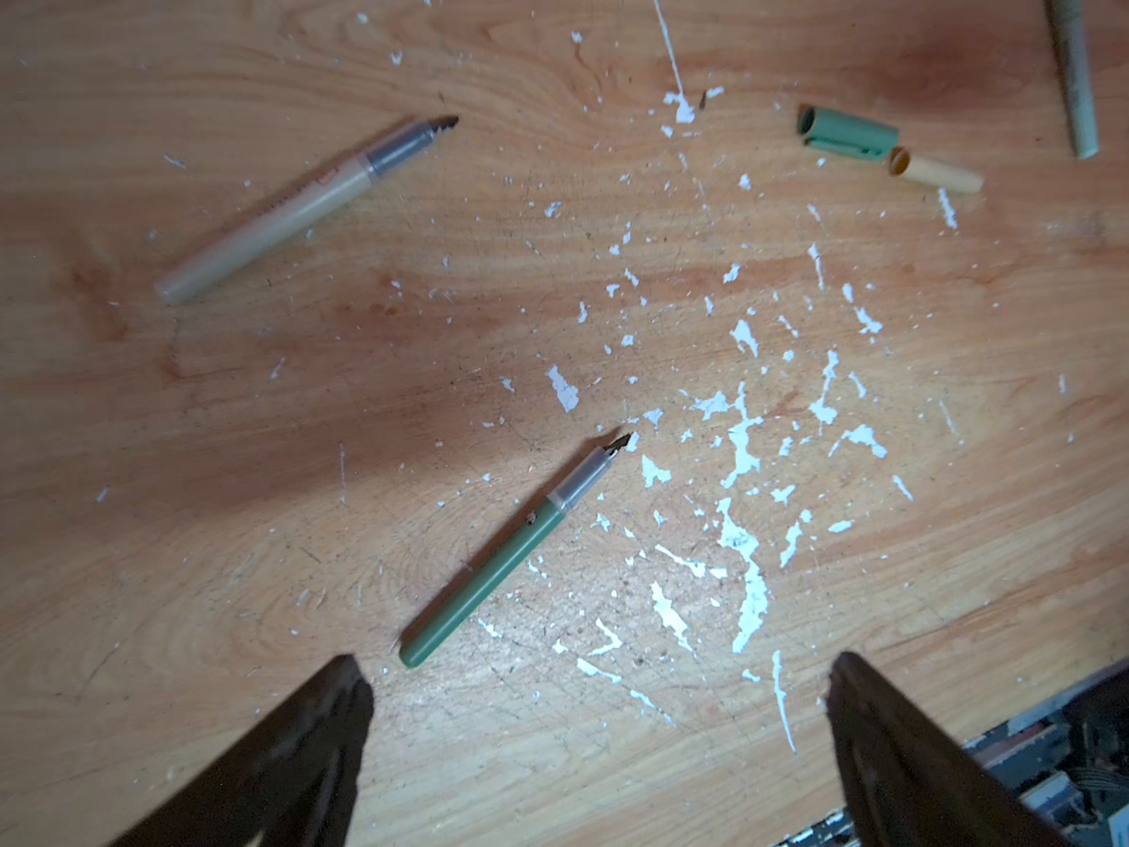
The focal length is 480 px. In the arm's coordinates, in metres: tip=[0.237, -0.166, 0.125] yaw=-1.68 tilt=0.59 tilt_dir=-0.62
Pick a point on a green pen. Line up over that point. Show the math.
Green pen: at (505, 558)
Spot straight below the gripper: (509, 552)
Error right in the picture ≈ -0.001 m
Error up in the picture ≈ -0.002 m
Picture right, in the arm's axes = (cos(yaw), sin(yaw)) = (cos(-1.68), sin(-1.68)) = (-0.109, -0.994)
Picture up, in the arm's axes = (-sin(yaw), cos(yaw)) = (0.994, -0.109)
Move = error right × picture right + error up × picture up = -0.001 × (-0.109, -0.994) + (-0.002) × (0.994, -0.109) = (-0.002, 0.001) m
Target = tip + move = (0.237, -0.166) + (-0.002, 0.001) = (0.235, -0.165) m
Length of the move = √((-0.002)² + 0.001²) = 0.002 m
Already lined up (within 0.02 m)? 0.002 < 0.02, so yes
